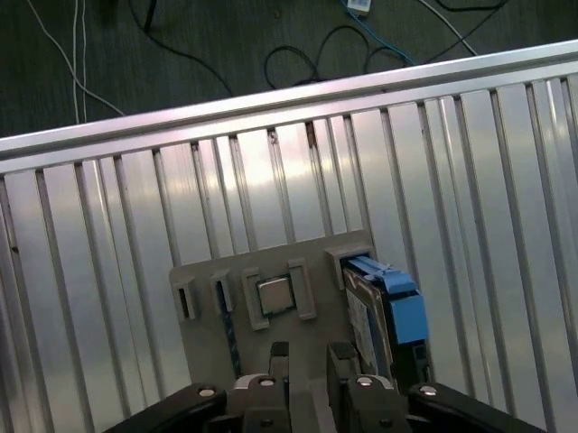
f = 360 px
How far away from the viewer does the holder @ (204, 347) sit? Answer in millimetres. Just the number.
361
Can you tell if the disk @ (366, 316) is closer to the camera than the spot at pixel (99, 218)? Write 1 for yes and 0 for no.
1
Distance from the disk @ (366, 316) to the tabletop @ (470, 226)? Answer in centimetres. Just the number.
18.9
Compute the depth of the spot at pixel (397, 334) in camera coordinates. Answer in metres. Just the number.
0.212
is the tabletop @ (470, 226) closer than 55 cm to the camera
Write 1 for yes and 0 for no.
1
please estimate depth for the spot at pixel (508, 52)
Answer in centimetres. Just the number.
37.6
